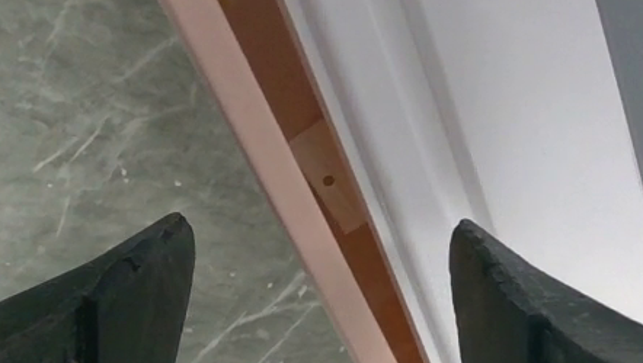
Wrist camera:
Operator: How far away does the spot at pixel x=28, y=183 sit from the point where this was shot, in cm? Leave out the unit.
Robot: 29.4
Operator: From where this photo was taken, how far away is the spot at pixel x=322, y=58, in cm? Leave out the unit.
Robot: 17.5
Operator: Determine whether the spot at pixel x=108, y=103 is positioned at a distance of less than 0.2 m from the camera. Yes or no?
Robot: No
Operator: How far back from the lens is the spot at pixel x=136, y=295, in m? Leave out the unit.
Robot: 0.109
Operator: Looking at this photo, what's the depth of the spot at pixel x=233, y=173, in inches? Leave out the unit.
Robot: 13.0
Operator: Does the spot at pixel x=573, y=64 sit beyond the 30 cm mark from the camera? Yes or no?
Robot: No
